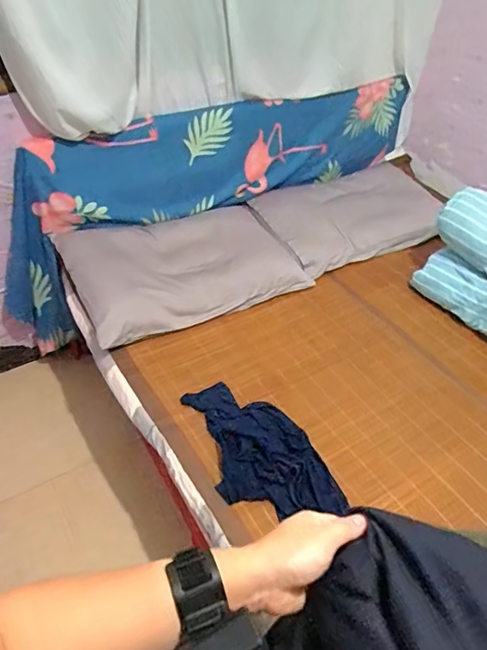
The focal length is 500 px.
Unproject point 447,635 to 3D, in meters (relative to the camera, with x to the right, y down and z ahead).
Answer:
(0.142, 0.217, 0.347)

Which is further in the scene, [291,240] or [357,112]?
[357,112]

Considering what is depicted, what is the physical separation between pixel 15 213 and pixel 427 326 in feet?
4.057

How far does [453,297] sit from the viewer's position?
4.804ft

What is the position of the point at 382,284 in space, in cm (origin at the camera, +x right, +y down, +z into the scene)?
(43.9, -12.8, 157.1)

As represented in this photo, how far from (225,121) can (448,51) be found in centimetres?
85.2

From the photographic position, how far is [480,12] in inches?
63.91

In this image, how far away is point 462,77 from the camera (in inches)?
69.85

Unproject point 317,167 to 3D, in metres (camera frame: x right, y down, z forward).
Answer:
(0.281, -0.597, 1.890)

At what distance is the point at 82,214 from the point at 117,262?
179 millimetres

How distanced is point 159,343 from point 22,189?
0.595 meters

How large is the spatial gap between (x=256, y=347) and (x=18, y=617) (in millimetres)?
1063

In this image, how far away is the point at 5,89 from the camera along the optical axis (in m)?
1.242

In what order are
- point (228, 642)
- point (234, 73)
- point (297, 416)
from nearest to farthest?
point (228, 642)
point (297, 416)
point (234, 73)

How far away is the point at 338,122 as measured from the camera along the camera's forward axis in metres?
1.836

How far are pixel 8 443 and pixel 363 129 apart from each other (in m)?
1.726

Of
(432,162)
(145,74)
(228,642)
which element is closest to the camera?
(228,642)

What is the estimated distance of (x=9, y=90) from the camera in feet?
4.099

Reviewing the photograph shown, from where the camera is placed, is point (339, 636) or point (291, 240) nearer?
point (339, 636)

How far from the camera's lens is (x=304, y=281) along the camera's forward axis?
5.148 feet

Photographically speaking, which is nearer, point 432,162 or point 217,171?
point 217,171

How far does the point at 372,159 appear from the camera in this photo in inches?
82.37

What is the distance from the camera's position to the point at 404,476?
1.124 meters
